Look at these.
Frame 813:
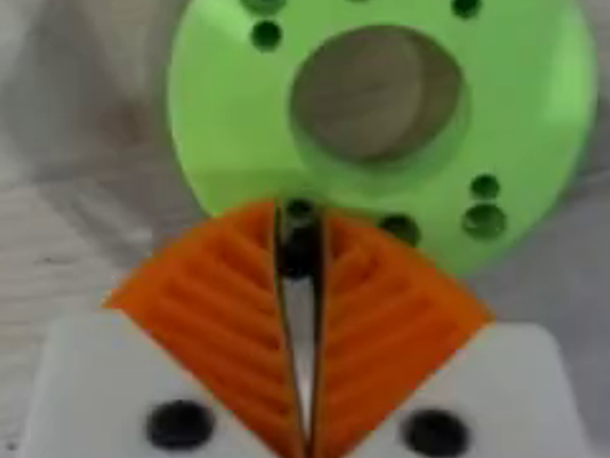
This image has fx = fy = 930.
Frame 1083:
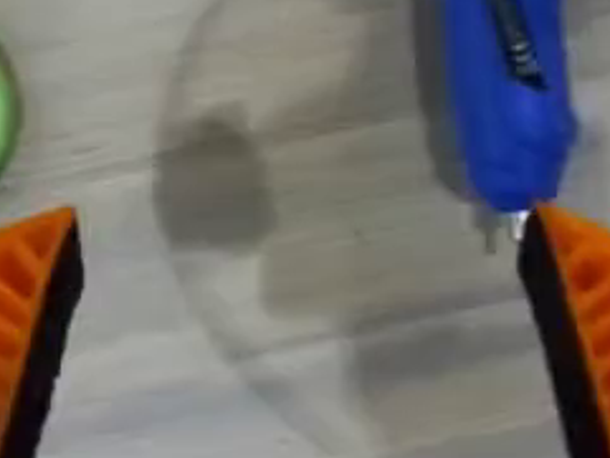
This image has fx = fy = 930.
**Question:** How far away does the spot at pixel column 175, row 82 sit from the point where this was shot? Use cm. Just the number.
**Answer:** 39.0

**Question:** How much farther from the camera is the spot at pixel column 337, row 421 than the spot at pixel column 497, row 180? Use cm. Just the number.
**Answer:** 5.5

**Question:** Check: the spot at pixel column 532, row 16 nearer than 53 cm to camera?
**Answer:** yes

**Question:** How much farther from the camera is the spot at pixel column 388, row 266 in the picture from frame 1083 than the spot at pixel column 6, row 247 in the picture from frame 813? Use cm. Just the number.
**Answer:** 17.2

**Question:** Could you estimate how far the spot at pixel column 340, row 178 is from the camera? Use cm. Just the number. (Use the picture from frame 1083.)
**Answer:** 39.9

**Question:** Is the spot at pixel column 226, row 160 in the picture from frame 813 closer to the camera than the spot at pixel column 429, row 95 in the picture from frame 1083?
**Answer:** yes

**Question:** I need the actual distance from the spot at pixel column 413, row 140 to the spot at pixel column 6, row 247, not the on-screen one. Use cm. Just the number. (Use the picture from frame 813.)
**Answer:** 10.6

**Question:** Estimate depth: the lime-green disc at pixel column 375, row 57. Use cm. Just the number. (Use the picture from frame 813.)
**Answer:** 20.8

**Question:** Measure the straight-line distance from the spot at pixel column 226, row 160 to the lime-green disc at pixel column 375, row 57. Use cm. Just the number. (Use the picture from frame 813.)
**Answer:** 4.1

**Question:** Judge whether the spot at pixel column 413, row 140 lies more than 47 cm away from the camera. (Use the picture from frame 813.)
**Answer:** no

